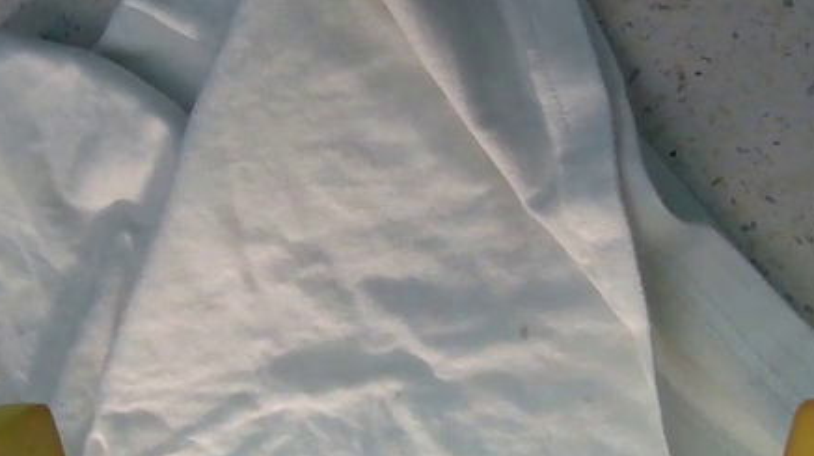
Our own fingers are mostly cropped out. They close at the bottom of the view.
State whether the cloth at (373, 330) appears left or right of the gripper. left
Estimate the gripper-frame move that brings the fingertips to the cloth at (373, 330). left by 1.5 cm; down by 9.0 cm; forward by 13.4 cm
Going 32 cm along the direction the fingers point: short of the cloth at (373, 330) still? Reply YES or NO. NO
